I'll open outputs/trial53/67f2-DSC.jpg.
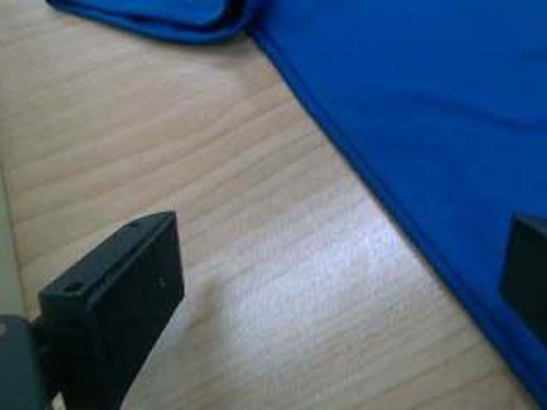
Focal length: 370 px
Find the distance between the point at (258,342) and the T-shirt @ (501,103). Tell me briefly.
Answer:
I get 0.127 m.
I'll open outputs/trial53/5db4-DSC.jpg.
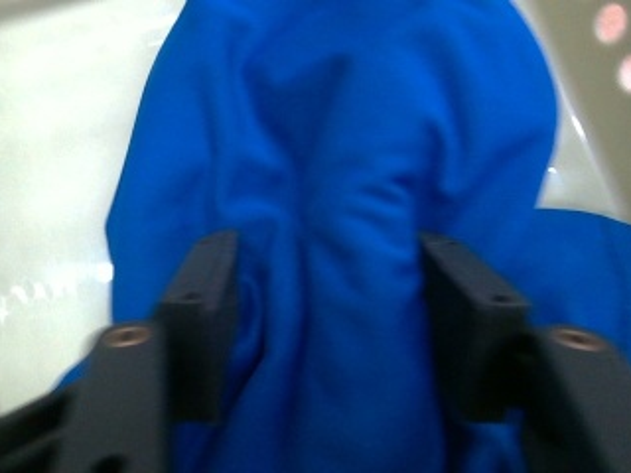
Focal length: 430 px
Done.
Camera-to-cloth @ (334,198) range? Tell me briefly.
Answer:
Around 0.098 m.
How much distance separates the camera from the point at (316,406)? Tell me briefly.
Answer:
Looks like 0.088 m.
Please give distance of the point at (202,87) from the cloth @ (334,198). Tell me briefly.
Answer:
About 0.048 m, straight-line.
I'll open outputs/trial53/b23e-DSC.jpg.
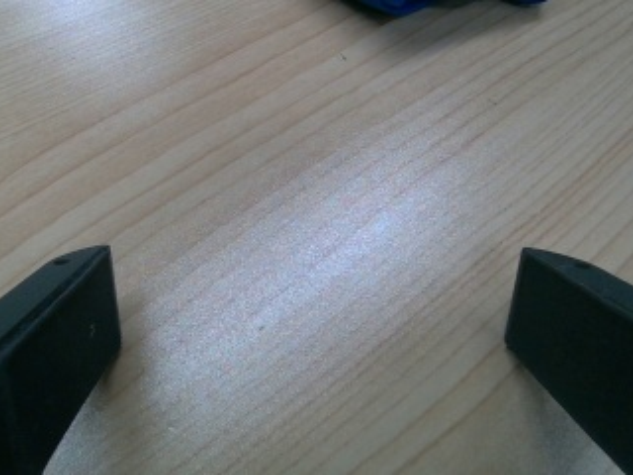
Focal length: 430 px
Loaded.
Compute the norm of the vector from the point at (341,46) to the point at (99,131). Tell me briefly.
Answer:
~0.083 m
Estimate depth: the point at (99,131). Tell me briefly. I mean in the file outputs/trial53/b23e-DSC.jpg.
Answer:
Close to 0.122 m.
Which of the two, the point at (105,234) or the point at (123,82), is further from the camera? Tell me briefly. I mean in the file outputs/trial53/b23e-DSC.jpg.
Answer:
Farther: the point at (123,82)
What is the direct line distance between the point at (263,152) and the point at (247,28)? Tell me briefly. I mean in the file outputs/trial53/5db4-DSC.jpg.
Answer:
The distance is about 0.037 m.
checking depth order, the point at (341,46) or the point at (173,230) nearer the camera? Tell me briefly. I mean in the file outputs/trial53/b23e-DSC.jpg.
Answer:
That would be the point at (173,230).
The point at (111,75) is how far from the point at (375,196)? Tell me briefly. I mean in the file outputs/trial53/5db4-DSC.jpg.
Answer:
I get 0.098 m.
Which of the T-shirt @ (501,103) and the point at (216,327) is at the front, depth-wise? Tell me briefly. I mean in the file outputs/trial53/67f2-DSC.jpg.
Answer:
The point at (216,327), by the look of it.
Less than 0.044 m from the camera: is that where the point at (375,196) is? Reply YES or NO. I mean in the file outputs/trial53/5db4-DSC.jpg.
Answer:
NO
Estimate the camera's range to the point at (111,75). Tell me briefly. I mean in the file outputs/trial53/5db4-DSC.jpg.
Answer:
Approximately 0.134 m.
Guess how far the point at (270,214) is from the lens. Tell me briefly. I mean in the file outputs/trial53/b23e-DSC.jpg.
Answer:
Roughly 0.113 m.
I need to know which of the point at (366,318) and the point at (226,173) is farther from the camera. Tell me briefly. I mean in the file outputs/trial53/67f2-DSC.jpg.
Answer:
That would be the point at (226,173).
